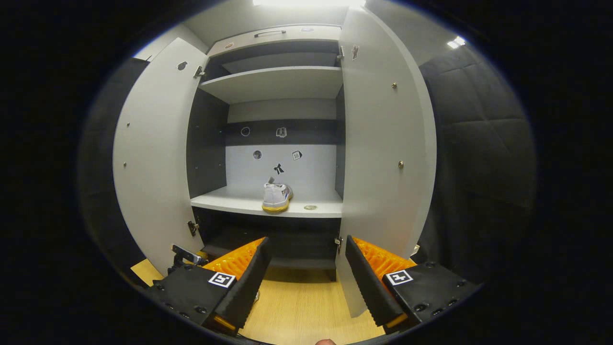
the shoe, width
Tell me briefly.
I'd estimate 7 cm.
